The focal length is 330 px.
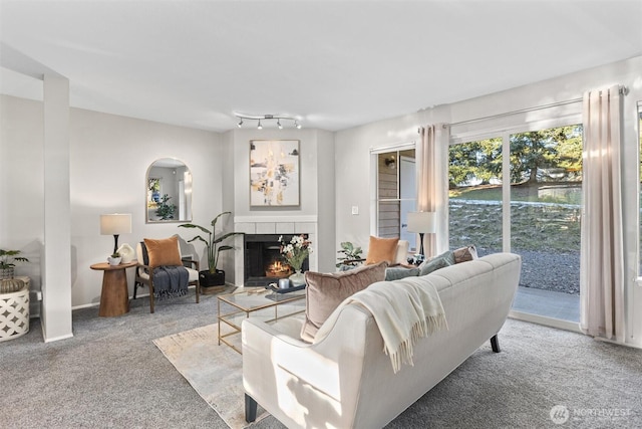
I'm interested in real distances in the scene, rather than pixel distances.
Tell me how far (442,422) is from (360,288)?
0.99m

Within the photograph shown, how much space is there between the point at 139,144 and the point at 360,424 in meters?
4.87

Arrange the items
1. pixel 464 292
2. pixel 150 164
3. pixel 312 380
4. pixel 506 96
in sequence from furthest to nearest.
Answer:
pixel 150 164
pixel 506 96
pixel 464 292
pixel 312 380

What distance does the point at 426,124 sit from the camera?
4512mm

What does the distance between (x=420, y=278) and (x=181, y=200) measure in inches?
179

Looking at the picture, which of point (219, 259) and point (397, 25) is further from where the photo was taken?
point (219, 259)

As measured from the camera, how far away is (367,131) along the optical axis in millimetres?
5332

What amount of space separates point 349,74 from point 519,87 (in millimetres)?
1953

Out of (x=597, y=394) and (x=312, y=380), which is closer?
(x=312, y=380)

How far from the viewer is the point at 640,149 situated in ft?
9.96

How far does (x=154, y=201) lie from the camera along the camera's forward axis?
5090 millimetres

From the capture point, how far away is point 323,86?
145 inches

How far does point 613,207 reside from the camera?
3068 millimetres

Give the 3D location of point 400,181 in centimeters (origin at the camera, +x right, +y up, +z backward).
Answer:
(123, 51, -516)

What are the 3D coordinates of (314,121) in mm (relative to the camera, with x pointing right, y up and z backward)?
(-99, 1417, -5066)

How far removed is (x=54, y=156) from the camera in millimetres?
3301

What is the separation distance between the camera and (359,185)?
17.9ft

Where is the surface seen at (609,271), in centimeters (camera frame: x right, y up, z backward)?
(267, -53, -308)

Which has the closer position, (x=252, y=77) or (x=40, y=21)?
(x=40, y=21)

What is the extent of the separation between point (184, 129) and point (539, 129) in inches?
194

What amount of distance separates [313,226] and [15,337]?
3.80 metres

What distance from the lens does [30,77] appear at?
3406 millimetres

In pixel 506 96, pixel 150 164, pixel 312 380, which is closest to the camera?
pixel 312 380
